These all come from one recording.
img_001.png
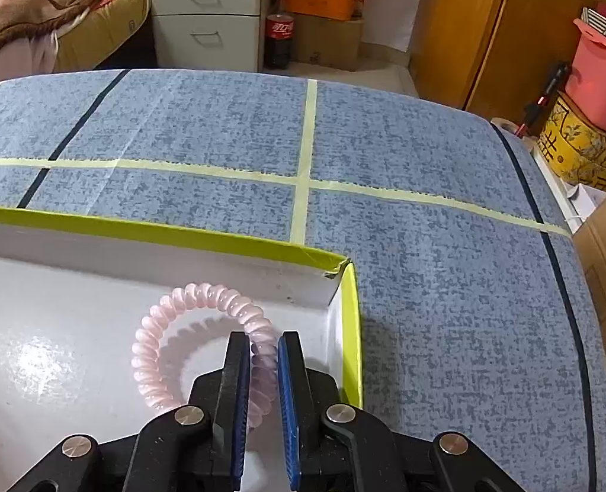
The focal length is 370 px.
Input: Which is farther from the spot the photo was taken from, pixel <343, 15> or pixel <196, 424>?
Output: pixel <343, 15>
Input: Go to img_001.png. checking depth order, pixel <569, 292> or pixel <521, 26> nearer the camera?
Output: pixel <569, 292>
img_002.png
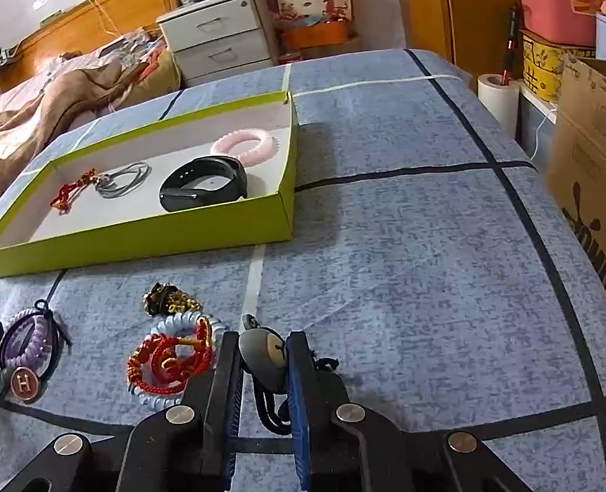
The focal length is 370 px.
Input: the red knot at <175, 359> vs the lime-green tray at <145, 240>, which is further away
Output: the lime-green tray
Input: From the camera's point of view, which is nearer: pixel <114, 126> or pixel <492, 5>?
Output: pixel <114, 126>
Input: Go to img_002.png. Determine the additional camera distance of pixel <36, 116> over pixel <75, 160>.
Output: 646 millimetres
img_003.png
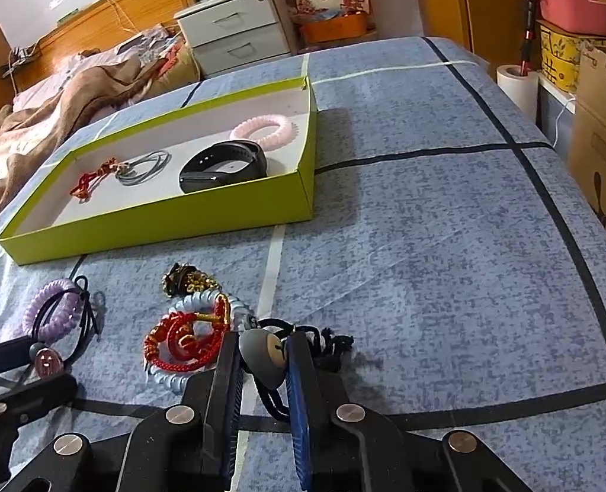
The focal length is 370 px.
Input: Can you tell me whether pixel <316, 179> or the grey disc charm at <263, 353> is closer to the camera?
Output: the grey disc charm at <263, 353>
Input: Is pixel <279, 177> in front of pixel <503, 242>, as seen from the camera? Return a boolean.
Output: false
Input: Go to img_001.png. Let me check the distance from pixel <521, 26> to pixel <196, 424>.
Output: 966 millimetres
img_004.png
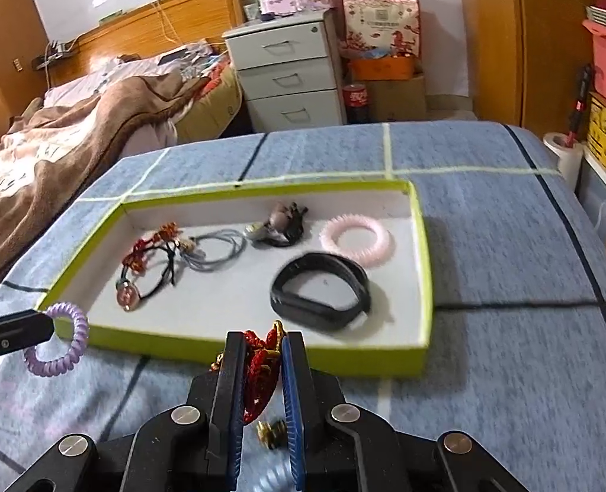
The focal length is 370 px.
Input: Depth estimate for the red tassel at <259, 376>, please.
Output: 107 millimetres
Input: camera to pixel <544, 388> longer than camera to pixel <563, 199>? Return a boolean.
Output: false
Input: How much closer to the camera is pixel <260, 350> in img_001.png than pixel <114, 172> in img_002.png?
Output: 203 millimetres
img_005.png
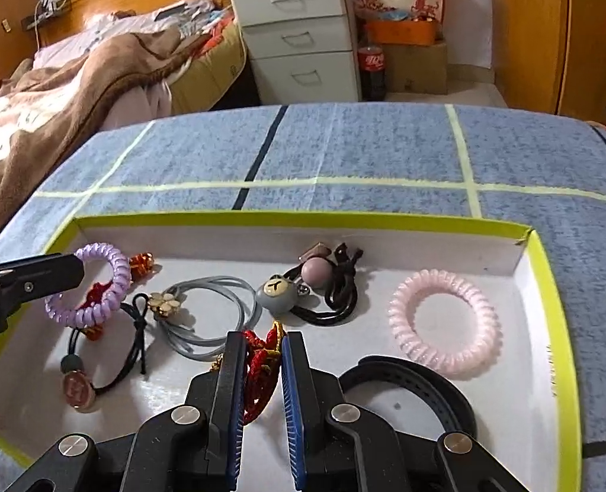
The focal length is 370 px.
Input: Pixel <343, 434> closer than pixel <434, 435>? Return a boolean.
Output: true
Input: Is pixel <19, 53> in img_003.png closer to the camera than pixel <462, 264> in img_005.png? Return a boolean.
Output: false
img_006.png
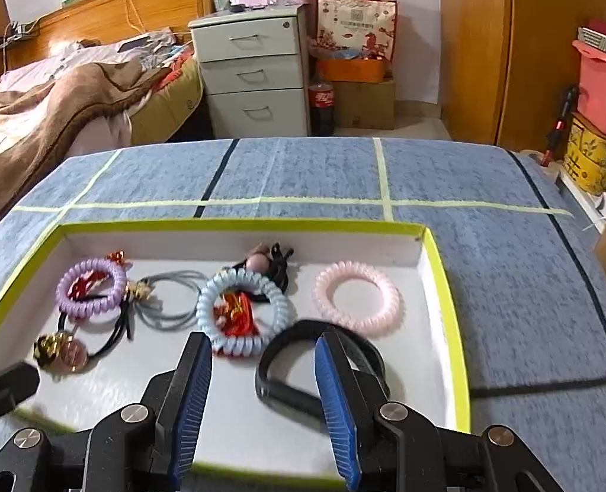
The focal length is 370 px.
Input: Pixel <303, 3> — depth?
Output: 1264 millimetres
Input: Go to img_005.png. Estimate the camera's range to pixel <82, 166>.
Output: 333 millimetres
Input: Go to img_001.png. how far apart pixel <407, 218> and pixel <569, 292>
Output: 109 millimetres
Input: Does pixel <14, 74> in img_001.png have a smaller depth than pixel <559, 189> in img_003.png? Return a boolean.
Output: false
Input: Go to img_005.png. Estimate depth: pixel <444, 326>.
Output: 156 millimetres
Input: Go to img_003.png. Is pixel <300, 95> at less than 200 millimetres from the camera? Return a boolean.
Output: false
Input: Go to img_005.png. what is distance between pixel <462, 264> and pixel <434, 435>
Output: 84 millimetres
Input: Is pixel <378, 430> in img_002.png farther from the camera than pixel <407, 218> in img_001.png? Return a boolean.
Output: false
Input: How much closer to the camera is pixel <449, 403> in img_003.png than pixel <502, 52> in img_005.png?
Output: 1043 millimetres
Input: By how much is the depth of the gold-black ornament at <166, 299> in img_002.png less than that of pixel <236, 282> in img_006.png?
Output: 29 millimetres
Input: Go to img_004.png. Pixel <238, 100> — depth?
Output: 1359 millimetres
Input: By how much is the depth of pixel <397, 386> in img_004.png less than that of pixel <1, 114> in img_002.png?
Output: 1174 millimetres
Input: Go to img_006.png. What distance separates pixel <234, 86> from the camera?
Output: 1258 millimetres
